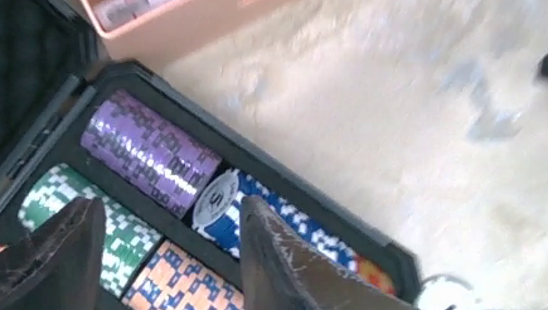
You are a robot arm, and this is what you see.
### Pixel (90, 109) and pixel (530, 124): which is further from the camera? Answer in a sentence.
Pixel (530, 124) is further.

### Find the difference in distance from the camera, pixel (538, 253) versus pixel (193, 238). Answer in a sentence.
The gap is 8.1 cm.

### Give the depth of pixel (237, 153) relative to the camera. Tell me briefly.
Roughly 29.7 cm.

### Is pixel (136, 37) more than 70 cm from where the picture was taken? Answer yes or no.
No.

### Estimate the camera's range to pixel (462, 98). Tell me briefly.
37.6 cm.

